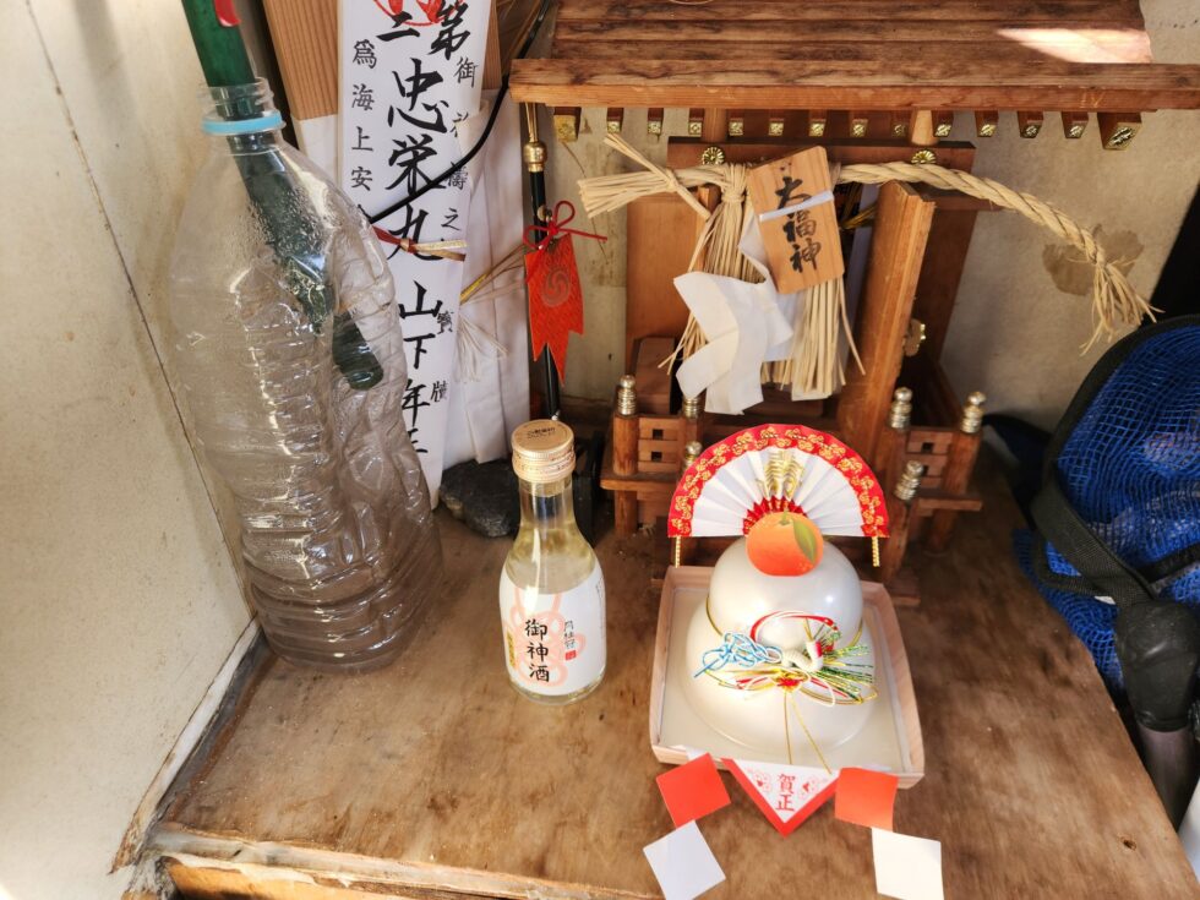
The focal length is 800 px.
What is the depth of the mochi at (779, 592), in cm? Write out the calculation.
Edge pixels: (785, 425), (760, 753)
Actual size ≈ 16.9 cm
Size in the image = √((785 − 760)² + (753 − 425)²) = 329 px
Distance from the camera = focal length × actual size / size in the image = 800 × 16.9 / 329 = 41.1 cm
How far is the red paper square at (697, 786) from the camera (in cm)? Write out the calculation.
Edge pixels: (664, 802), (721, 778)
Actual size ≈ 3.0 cm
Size in the image = √((721 − 664)² + (802 − 778)²) = 62 px
Distance from the camera = focal length × actual size / size in the image = 800 × 3.0 / 62 = 38.7 cm
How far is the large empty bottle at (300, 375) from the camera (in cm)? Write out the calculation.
Edge pixels: (238, 84), (346, 669)
Actual size ≈ 31.0 cm
Size in the image = √((346 − 238)² + (669 − 84)²) = 595 px
Distance from the camera = focal length × actual size / size in the image = 800 × 31.0 / 595 = 41.7 cm
